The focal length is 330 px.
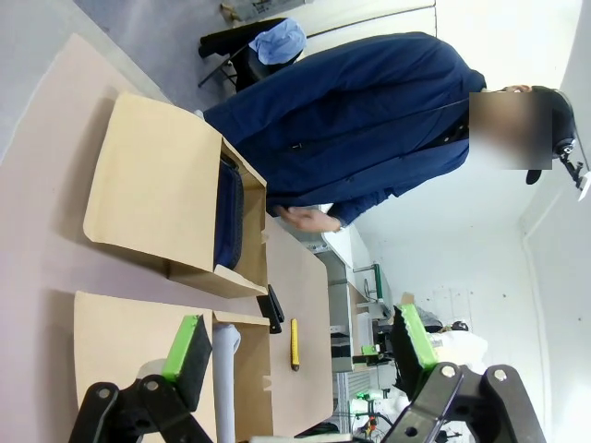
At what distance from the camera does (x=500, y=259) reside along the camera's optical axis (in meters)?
3.49

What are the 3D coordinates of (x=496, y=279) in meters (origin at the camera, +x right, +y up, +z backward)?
(2.346, -0.615, -3.390)

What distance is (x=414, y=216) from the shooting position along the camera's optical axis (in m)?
3.81

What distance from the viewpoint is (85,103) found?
37.2cm

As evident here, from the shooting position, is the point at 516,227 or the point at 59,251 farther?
the point at 516,227

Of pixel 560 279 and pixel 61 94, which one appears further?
pixel 560 279

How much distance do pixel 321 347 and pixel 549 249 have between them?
327.7 centimetres

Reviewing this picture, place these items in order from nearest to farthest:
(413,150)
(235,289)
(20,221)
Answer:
1. (20,221)
2. (235,289)
3. (413,150)

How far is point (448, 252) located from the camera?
3836mm

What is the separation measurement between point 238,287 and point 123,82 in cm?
38.9

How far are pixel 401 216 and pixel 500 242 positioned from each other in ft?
4.43

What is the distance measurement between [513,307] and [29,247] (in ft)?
13.25

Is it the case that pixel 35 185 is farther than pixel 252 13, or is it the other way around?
pixel 252 13

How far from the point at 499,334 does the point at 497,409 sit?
382.4 centimetres

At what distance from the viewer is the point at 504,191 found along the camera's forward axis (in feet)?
10.74

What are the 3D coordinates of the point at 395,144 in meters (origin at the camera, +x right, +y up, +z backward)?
(0.231, 0.189, -0.731)

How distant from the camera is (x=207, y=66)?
2278 mm

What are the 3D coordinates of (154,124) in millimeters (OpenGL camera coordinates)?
(-201, 146, -434)

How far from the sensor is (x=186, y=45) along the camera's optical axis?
6.651 feet

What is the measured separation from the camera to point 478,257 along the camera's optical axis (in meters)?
3.64

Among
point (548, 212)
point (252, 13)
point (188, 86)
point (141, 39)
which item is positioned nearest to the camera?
point (141, 39)

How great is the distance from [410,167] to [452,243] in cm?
353.5

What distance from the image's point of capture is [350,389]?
2.15 m
